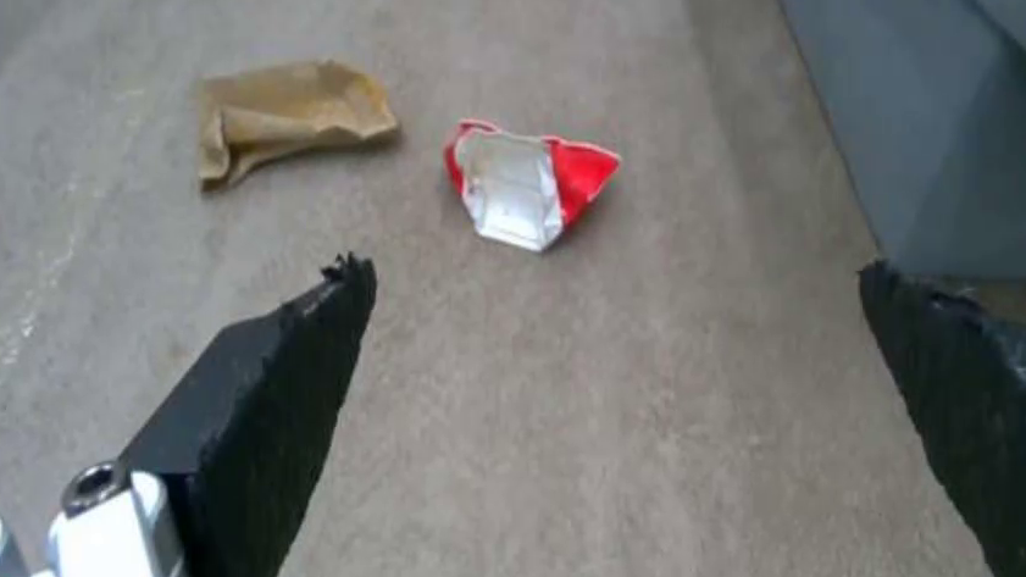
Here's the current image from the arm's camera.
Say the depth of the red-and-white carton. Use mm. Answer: 499 mm
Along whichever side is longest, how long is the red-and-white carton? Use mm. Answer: 136 mm
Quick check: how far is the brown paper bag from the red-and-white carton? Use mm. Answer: 235 mm
